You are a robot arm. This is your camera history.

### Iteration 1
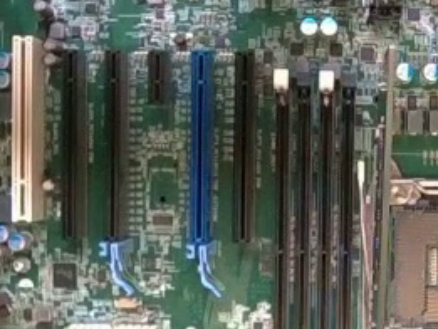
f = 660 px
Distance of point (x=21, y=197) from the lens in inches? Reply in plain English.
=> About 12.6 inches.
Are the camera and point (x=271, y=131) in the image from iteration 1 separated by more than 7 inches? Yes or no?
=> Yes.

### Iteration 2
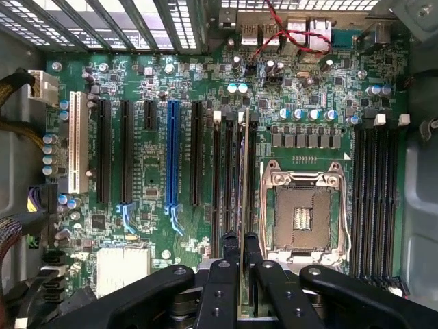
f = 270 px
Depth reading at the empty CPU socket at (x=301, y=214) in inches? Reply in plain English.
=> Roughly 9.4 inches.

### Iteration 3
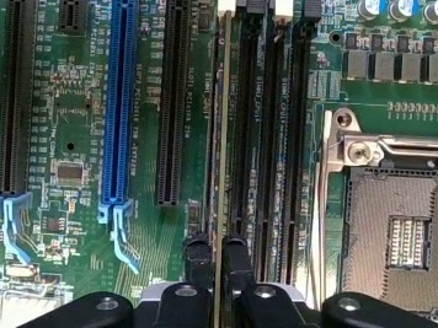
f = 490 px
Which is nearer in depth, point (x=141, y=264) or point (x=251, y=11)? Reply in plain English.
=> Looks like point (x=251, y=11).
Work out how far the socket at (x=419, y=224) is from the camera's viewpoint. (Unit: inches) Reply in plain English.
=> The camera is 7.8 inches from the socket at (x=419, y=224).

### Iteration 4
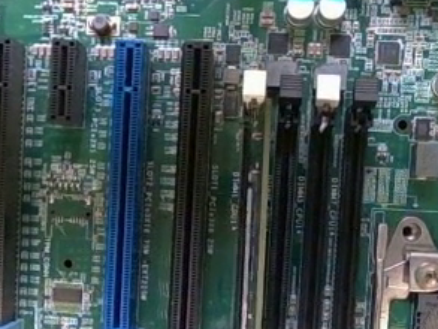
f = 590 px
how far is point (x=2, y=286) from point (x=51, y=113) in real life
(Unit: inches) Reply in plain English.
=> That's roughly 2.2 inches.

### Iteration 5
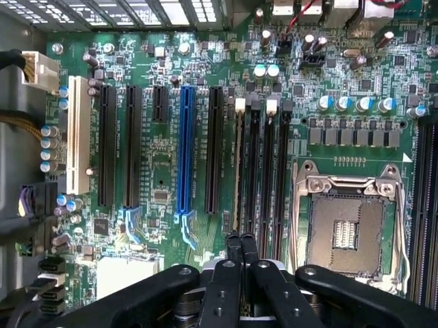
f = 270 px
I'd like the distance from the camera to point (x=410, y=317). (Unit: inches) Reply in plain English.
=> 2.9 inches or so.

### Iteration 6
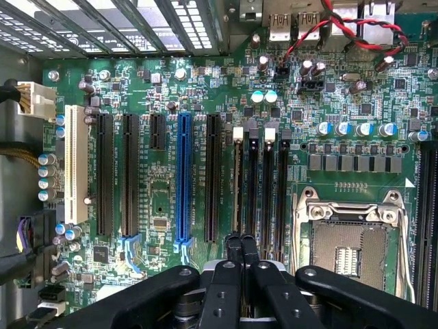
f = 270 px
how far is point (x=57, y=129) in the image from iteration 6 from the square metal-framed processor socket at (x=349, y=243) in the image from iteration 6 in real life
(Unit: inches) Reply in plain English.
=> 8.8 inches
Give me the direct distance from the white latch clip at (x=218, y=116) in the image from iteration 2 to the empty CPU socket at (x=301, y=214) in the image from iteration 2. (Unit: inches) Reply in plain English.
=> Somewhere around 4.4 inches.
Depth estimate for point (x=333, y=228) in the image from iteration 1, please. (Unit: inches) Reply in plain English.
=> About 12.2 inches.
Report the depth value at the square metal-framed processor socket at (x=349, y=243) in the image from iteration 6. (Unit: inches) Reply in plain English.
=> 7.2 inches from the camera.
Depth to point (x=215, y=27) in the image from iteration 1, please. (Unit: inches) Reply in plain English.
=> The depth is 12.7 inches.
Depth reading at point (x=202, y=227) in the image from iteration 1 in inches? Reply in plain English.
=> Estimated at 12.3 inches.
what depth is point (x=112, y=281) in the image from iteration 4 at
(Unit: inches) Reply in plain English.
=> The depth is 6.9 inches.
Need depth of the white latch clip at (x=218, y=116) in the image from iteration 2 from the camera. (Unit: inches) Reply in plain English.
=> 8.6 inches, roughly.
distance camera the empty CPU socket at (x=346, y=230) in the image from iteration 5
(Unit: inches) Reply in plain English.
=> About 7.4 inches from the camera.
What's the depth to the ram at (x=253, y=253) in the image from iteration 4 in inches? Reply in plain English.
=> 7.2 inches, roughly.
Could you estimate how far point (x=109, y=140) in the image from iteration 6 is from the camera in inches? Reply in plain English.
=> That's 7.8 inches.
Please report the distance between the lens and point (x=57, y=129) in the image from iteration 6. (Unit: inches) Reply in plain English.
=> Roughly 7.8 inches.
